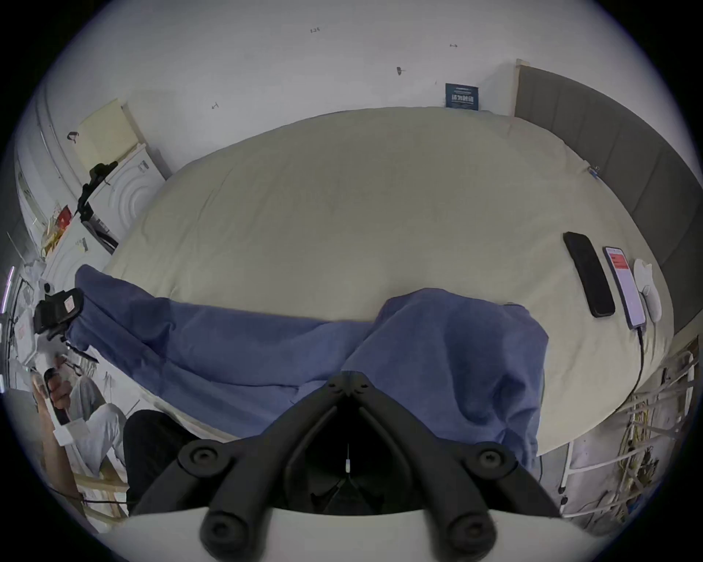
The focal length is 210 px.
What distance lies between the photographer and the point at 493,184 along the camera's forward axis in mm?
296

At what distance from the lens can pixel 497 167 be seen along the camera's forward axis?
324 mm

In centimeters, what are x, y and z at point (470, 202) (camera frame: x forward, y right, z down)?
(28.0, 18.8, -12.4)

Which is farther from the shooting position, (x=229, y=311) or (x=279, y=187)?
(x=279, y=187)

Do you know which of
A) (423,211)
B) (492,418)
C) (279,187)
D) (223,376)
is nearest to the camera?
(492,418)

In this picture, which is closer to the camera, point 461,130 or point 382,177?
point 382,177

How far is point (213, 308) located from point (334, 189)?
27.9 centimetres

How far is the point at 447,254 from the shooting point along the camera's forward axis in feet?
0.787

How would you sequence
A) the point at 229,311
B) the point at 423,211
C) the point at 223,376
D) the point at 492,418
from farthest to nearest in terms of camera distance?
the point at 423,211
the point at 229,311
the point at 223,376
the point at 492,418

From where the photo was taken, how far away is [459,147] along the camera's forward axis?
38.2cm

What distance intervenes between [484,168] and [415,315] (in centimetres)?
36.3

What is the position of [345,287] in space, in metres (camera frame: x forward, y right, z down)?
(0.240, -0.007, 0.006)

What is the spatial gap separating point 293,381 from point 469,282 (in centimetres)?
21.8

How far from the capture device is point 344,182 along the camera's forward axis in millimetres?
355

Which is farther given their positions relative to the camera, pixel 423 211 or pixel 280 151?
pixel 280 151

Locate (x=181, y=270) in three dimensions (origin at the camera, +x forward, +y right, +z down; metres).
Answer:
(0.322, -0.338, -0.021)

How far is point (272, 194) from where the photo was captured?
0.380 metres

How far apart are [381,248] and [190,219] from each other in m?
0.500

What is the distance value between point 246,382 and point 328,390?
16.2 centimetres

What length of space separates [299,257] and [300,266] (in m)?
0.018

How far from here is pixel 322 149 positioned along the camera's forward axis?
1.542 ft

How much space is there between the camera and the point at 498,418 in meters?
0.123

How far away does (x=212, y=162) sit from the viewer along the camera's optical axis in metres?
0.727
